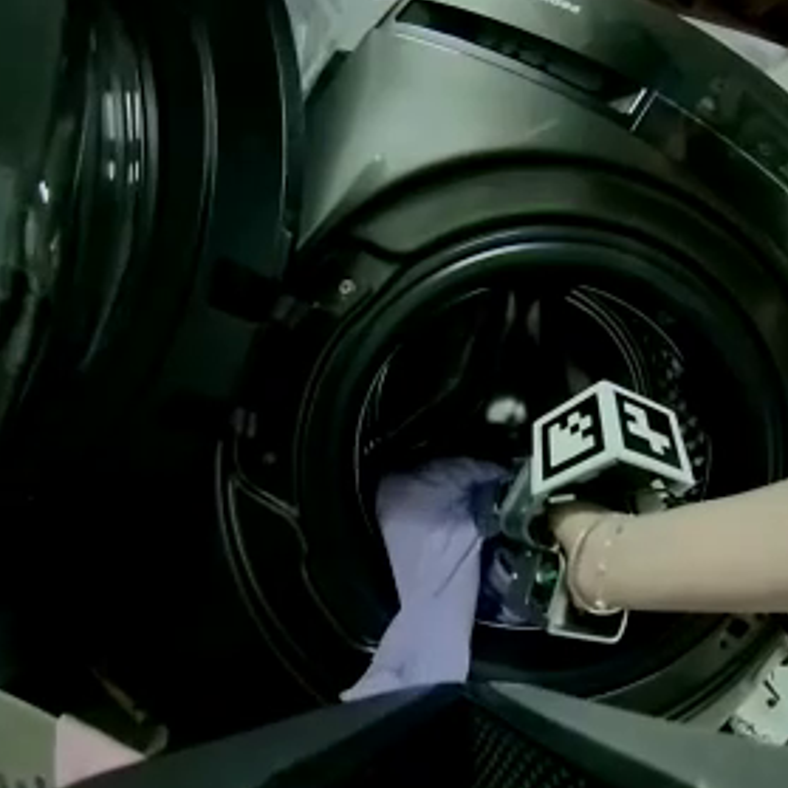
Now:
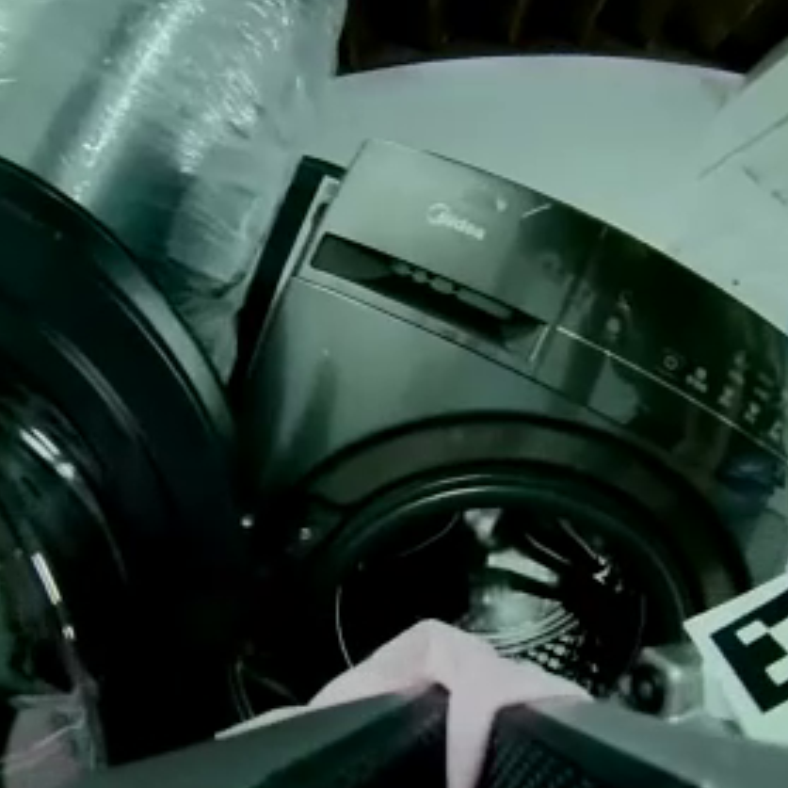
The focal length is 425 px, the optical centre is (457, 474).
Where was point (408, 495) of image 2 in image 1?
[474, 246]
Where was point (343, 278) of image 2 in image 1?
[428, 29]
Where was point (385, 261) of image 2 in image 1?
[473, 28]
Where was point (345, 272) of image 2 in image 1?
[431, 27]
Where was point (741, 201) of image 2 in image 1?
hidden
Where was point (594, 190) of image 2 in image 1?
hidden
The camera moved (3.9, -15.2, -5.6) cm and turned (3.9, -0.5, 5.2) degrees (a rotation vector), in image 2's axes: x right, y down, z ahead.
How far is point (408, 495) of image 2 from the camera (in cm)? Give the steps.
Match in image 1: (474, 246)
Lens distortion: too large to triangulate
Depth ~ 32.7 cm
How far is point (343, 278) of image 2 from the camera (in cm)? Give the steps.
Match in image 1: (428, 29)
Lens distortion: too large to triangulate
Depth ~ 30.0 cm
